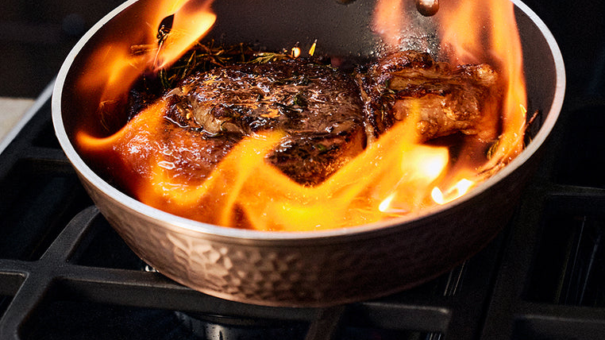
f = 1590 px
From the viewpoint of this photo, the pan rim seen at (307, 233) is 699 mm away.
